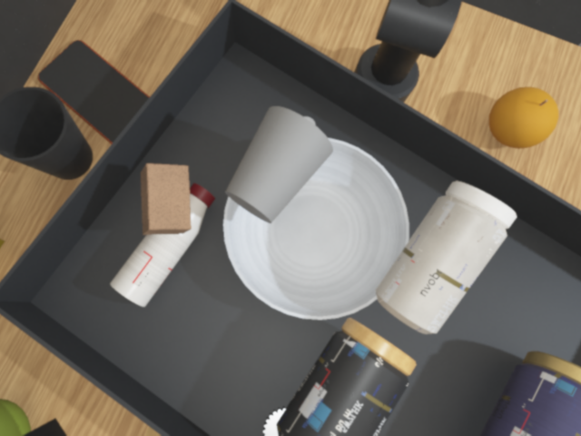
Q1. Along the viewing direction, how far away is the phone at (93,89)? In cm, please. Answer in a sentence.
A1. It's 50.3 cm away.

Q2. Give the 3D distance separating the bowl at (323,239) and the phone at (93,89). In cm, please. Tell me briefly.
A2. Estimated: 33.1 cm.

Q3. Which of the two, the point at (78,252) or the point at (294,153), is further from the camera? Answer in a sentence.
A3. I'd go with the point at (78,252).

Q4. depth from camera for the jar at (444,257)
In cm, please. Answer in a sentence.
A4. That's 37.4 cm.

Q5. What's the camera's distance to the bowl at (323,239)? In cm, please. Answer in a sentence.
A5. I'd estimate 48.7 cm.

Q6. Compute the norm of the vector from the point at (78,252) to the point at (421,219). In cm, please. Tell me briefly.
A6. Around 39.5 cm, point to point.

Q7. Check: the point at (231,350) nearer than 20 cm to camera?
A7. No

